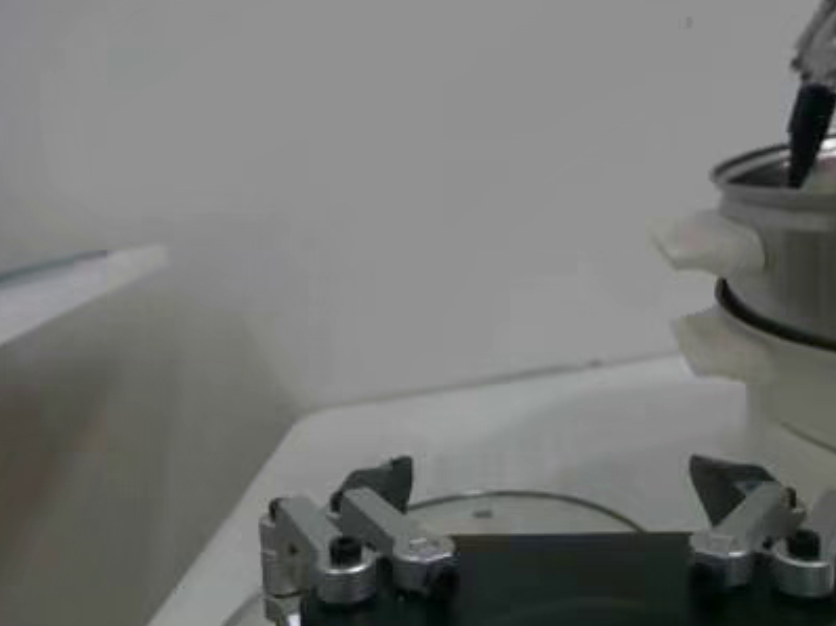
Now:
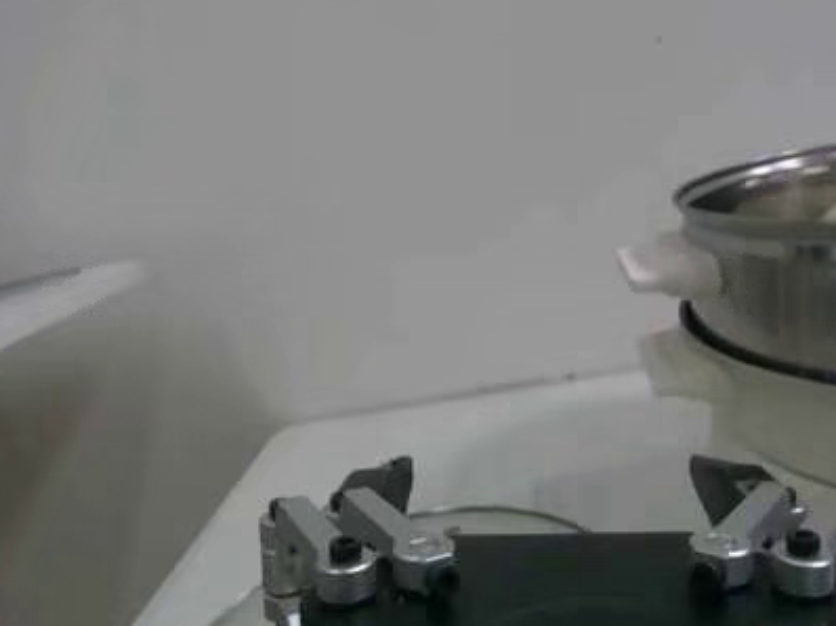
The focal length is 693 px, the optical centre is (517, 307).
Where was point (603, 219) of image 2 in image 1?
[629, 203]
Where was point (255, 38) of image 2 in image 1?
[279, 21]
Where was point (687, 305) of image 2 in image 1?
[724, 284]
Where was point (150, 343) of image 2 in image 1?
[175, 328]
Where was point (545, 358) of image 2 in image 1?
[569, 343]
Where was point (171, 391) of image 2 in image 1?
[195, 376]
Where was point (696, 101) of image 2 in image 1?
[724, 82]
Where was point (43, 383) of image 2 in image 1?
[69, 367]
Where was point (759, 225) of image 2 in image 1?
[801, 198]
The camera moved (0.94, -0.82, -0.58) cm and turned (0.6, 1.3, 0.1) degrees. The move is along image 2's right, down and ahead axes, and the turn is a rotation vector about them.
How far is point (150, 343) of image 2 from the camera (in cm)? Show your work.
Match in image 1: (175, 328)
Lens distortion: small
With the camera's turn undone = (175, 328) rotated by (-0.6, -1.3, -0.1) degrees = (155, 336)
Shift in y = 336 - 343 = -7 px, too small to triangulate
Estimated depth ≈ 72.5 cm
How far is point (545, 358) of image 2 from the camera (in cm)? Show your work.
Match in image 1: (569, 343)
Lens distortion: small
With the camera's turn undone = (569, 343) rotated by (-0.6, -1.3, -0.1) degrees = (553, 350)
Shift in x = 553 - 545 = 8 px, too small to triangulate
Estimated depth ≈ 73.1 cm
